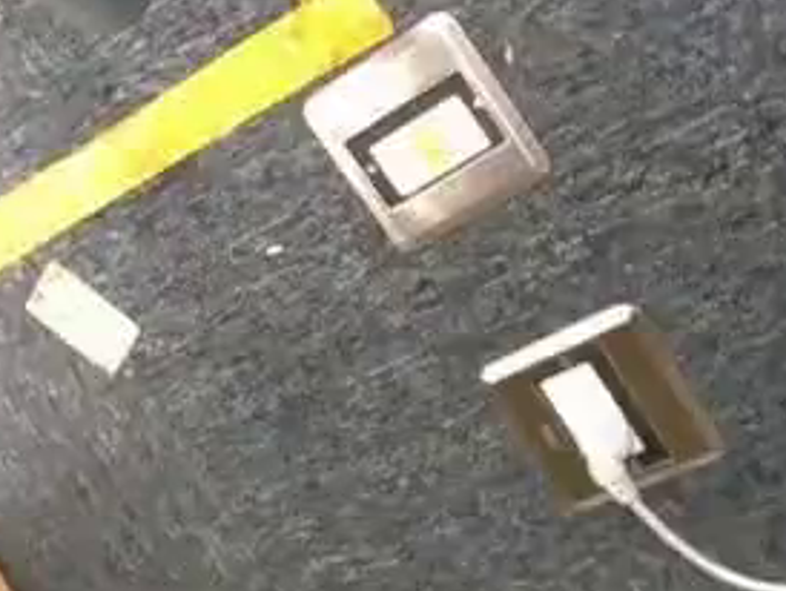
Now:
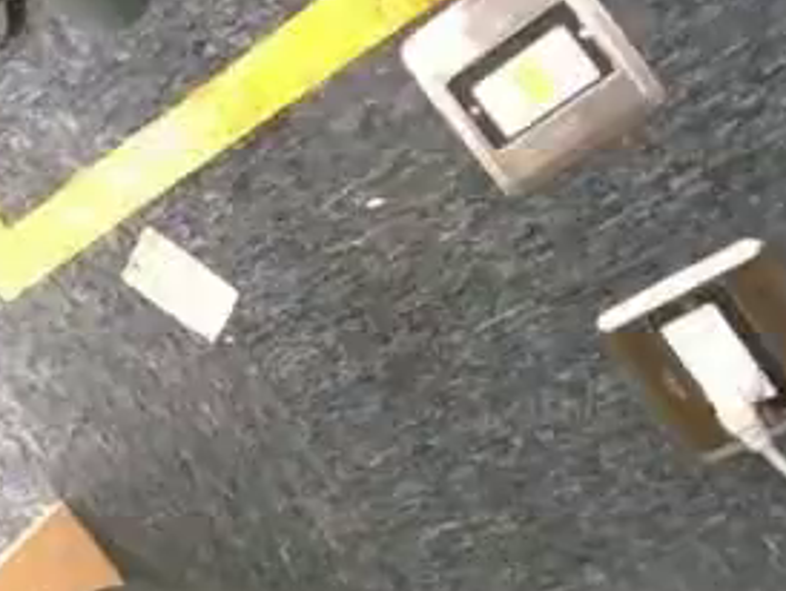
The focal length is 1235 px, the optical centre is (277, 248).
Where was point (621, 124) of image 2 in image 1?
[509, 191]
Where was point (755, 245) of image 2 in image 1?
[629, 310]
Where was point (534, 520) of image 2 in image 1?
[416, 557]
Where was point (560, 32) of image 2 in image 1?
[455, 101]
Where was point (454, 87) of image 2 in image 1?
[352, 146]
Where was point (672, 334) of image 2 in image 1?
[551, 388]
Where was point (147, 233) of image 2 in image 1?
[52, 266]
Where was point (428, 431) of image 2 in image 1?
[318, 469]
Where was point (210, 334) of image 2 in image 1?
[110, 366]
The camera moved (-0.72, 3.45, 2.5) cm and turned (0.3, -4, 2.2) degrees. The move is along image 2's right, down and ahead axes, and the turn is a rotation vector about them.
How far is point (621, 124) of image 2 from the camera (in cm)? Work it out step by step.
In image 1: (509, 191)
Lens distortion: small
Corrected for the turn = (509, 191) rotated by (-0.3, 4, -2.2) degrees = (597, 186)
Disparity in y = 186 - 124 = 62 px
Pixels from centre = 186 - 248 = -62 px
Depth = (focal length * move down - pixels from centre * move ahead) / disparity = (1235 * 3.45 - (-62) * 2.5) / 62 = (4260.75 - (-155)) / 62 = 4415.75 / 62 = 71.2 cm
